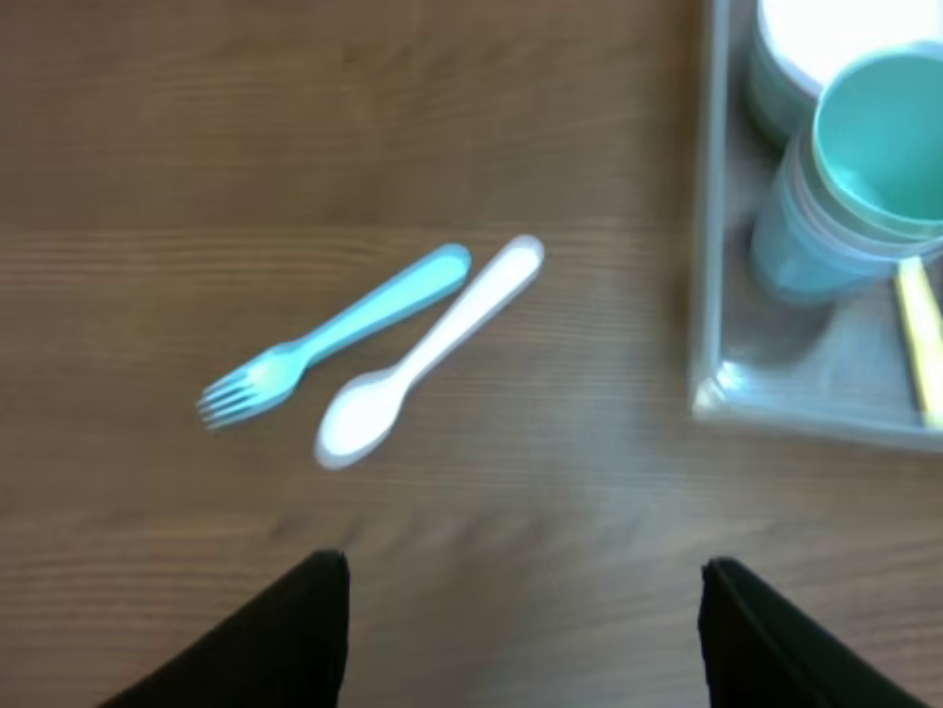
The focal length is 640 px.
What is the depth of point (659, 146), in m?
0.37
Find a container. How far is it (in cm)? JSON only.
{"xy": [796, 366], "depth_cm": 33.8}
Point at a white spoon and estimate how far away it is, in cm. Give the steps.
Position in the image: (360, 415)
Edges: (317, 459), (538, 238)
Size in the image = √((538 − 317)² + (459 − 238)²) = 313 px
True size ≈ 16.9 cm
Depth = focal length × true size ÷ size in the image = 640 × 16.9 ÷ 313 = 34.6 cm
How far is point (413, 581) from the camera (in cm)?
32.1
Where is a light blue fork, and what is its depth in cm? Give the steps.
Position in the image: (260, 384)
Edges: (205, 419), (468, 254)
Size in the image = √((468 − 205)² + (419 − 254)²) = 310 px
True size ≈ 16.9 cm
Depth = focal length × true size ÷ size in the image = 640 × 16.9 ÷ 310 = 34.9 cm
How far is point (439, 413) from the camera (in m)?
0.34
